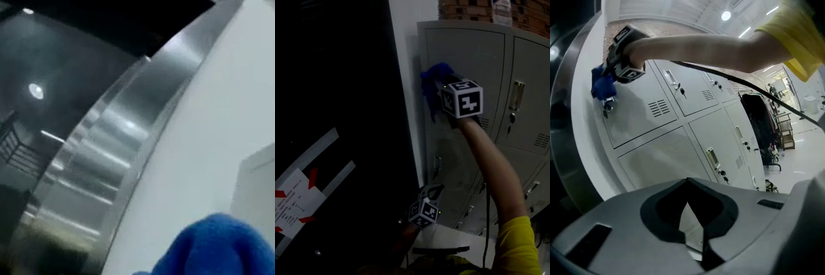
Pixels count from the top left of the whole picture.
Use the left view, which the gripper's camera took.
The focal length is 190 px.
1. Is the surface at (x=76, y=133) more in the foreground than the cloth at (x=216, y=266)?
No.
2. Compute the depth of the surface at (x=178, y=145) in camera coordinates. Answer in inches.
About 10.4 in.
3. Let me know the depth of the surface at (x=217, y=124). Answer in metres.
About 0.315 m.
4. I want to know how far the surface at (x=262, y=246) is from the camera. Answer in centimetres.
About 6.7 cm.
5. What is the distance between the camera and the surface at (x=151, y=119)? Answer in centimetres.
About 25.9 cm.
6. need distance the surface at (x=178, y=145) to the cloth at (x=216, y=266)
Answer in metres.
About 0.200 m.
